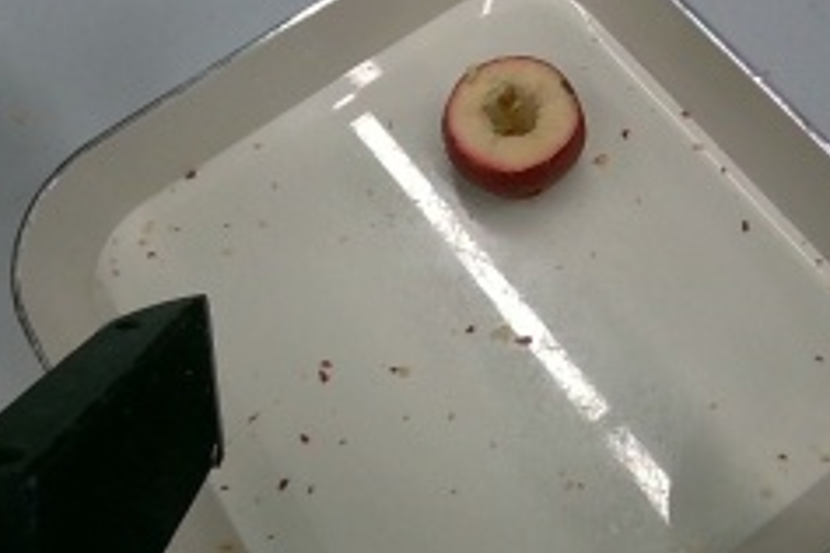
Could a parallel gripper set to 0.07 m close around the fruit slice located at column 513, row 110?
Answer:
yep
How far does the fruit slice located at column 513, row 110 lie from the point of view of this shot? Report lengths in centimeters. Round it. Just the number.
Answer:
16
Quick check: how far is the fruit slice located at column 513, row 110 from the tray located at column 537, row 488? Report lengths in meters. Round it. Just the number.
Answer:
0.08
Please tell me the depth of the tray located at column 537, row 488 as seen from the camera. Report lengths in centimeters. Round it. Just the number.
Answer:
15
